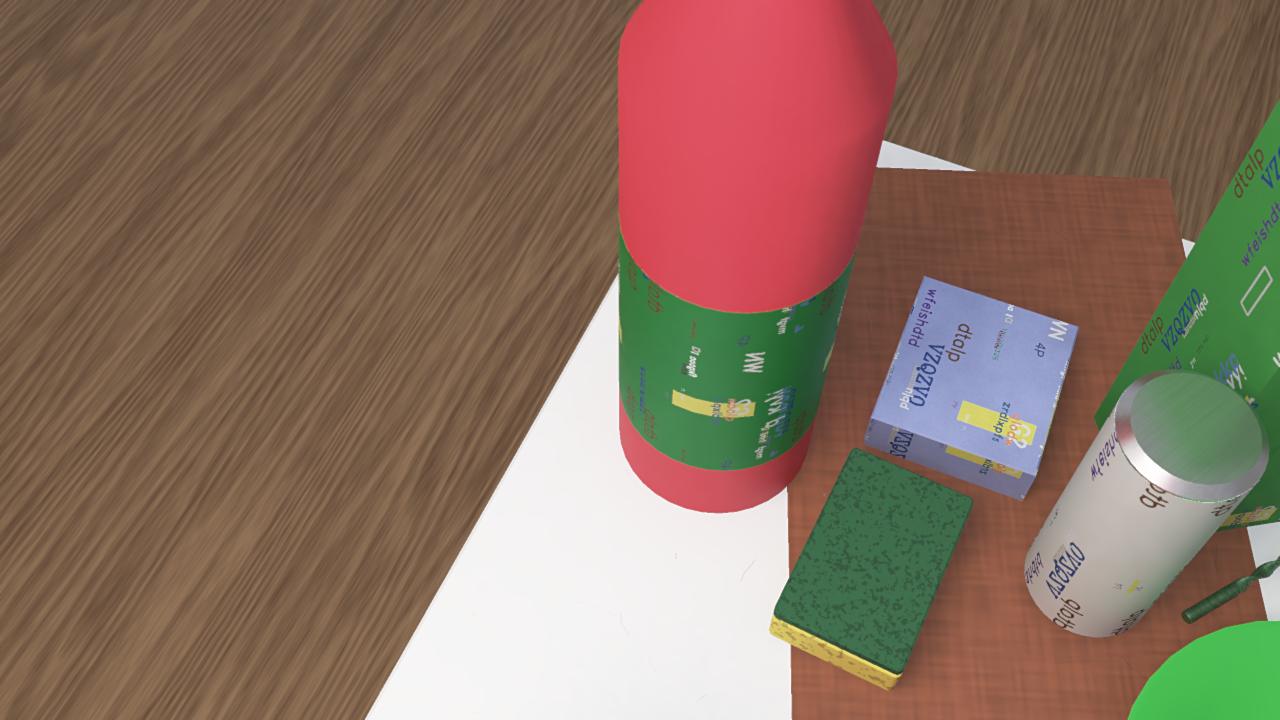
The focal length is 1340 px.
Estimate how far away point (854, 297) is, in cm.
65.8
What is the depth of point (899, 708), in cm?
54.6
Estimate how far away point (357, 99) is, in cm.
178.1
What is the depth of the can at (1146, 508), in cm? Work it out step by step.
True size: about 5.2 cm
Opposite edges: (1085, 455), (1197, 552)
Size in the image = sqrt((1197 - 1085)^2 + (552 - 455)^2) = 148 px
Depth = focal length * true size / size in the image = 1340 * 5.2 / 148 = 47.1 cm
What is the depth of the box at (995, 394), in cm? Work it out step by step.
True size: about 7.4 cm
Opposite edges: (893, 357), (1053, 415)
Size in the image = sqrt((1053 - 893)^2 + (415 - 357)^2) = 170 px
Depth = focal length * true size / size in the image = 1340 * 7.4 / 170 = 58.3 cm
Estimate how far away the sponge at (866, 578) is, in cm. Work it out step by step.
True size: about 8.9 cm
Opposite edges: (828, 661), (916, 474)
Size in the image = sqrt((916 - 828)^2 + (661 - 474)^2) = 207 px
Depth = focal length * true size / size in the image = 1340 * 8.9 / 207 = 57.6 cm
